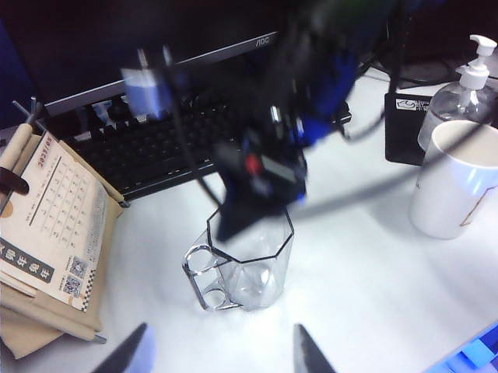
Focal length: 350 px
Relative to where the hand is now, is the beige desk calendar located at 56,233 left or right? left
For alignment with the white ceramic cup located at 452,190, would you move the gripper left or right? right
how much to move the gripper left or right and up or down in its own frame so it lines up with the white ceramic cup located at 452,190 21.5 centimetres right, then 10.6 centimetres down
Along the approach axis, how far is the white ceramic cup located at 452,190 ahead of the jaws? about 26.5 centimetres
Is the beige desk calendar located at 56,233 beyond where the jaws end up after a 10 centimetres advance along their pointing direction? yes
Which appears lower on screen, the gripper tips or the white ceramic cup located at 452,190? the gripper tips
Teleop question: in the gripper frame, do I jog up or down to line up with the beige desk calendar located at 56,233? down
